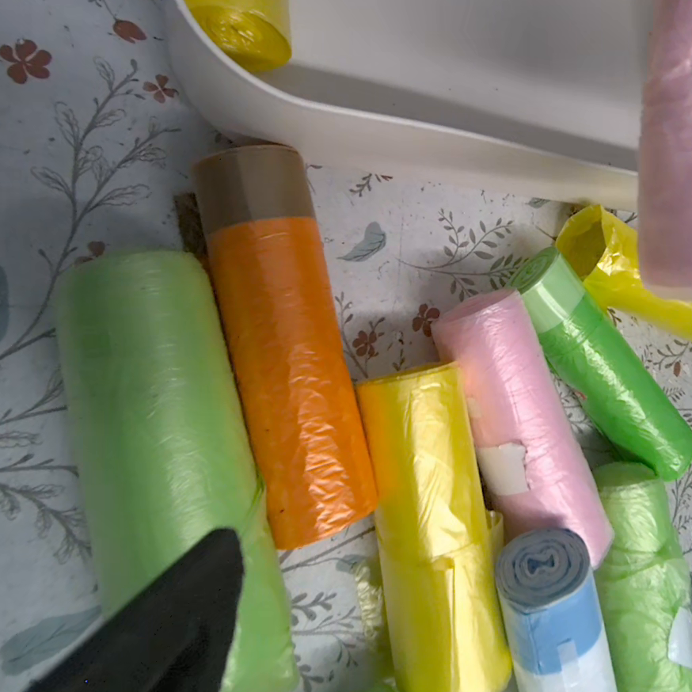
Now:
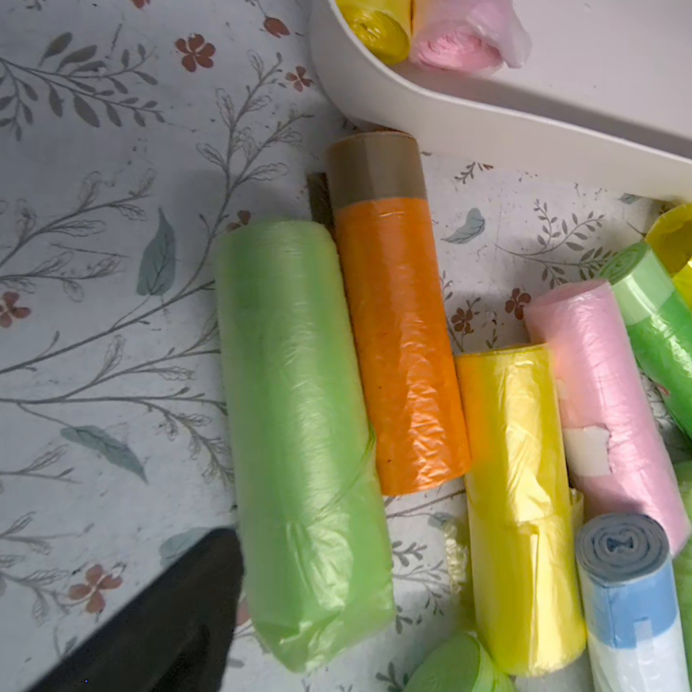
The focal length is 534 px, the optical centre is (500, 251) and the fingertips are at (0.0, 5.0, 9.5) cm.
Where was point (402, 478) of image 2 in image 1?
[299, 528]
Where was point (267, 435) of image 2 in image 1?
[127, 502]
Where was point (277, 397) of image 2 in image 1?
[138, 457]
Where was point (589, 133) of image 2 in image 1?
[488, 139]
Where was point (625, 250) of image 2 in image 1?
[536, 256]
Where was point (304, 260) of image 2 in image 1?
[166, 296]
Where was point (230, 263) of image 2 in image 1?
[72, 306]
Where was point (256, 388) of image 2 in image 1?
[112, 449]
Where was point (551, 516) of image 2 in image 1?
[467, 546]
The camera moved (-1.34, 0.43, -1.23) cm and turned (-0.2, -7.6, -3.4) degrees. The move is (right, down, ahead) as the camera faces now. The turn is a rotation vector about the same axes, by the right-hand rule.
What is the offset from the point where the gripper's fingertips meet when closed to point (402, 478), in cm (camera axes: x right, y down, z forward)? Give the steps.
Match in image 1: (299, 528)
Lens distortion: small
Corrected for the turn = (299, 528) rotated by (0.2, 7.6, 3.4) degrees = (362, 504)
Shift in x = 362 - 402 = -40 px
Pixels from centre = 362 - 500 = -138 px
Depth = (focal length * move right - pixels from centre * move ahead) / shift = (534 * (-1.34) - (-138) * (-1.23)) / (-40) = (-715.56 - 169.74) / (-40) = -885.3 / (-40) = 22.1 cm
Right of the camera: about -4.0 cm
Down from the camera: about 8.8 cm
Offset = (right, down, depth) - fingertips = (-4.0, 8.8, 22.1) - (0.0, 5.0, 9.5) = (-4.0, 3.8, 12.6) cm
If I closed now, would that point be between the fingertips? no
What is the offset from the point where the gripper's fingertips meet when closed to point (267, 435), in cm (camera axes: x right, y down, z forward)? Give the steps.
Match in image 1: (127, 502)
Lens distortion: small
Corrected for the turn = (127, 502) rotated by (0.2, 7.6, 3.4) degrees = (212, 461)
Shift in x = 212 - 267 = -55 px
Pixels from centre = 212 - 500 = -288 px
Depth = (focal length * move right - pixels from centre * move ahead) / shift = (534 * (-1.34) - (-288) * (-1.23)) / (-55) = (-715.56 - 354.24) / (-55) = -1069.8 / (-55) = 19.5 cm
Right of the camera: about -8.5 cm
Down from the camera: about 6.3 cm
Offset = (right, down, depth) - fingertips = (-8.5, 6.3, 19.5) - (0.0, 5.0, 9.5) = (-8.5, 1.3, 10.0) cm
If I closed now, would that point be between the fingertips? no
